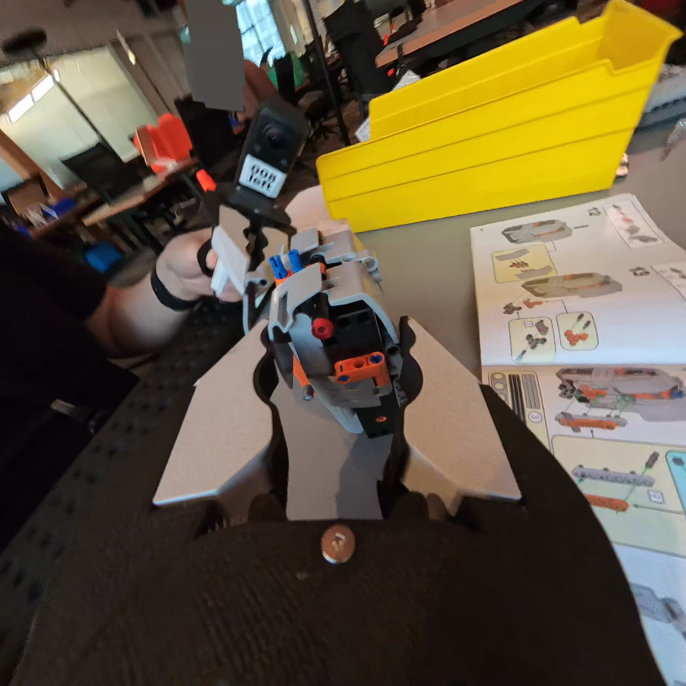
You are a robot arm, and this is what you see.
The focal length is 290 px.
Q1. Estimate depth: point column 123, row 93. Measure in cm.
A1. 469 centimeters.

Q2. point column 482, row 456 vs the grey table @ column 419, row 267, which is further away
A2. The grey table @ column 419, row 267.

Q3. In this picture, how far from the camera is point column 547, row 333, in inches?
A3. 7 inches.

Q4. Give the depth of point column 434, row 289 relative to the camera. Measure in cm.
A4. 26 centimeters.

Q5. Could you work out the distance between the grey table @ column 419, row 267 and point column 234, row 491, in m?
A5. 0.27 meters.

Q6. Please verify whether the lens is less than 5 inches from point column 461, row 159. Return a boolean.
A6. False

